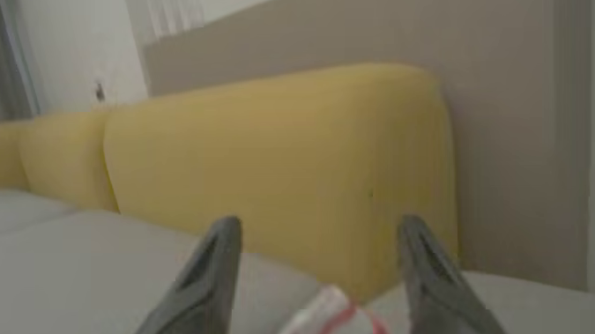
Measured from the camera, the spot at (189, 203) is one hundred eleven centimetres away.
Measured from the camera, the spot at (139, 109) is one hundred thirty-four centimetres away.
Measured from the camera, the spot at (322, 161) is seventy-three centimetres away.
Measured from the camera, the spot at (527, 130) is seventy-six centimetres away.
Measured from the camera, the spot at (162, 6) is one hundred eighty-two centimetres away.
Measured from the camera, the spot at (520, 11) is seventy-three centimetres away.
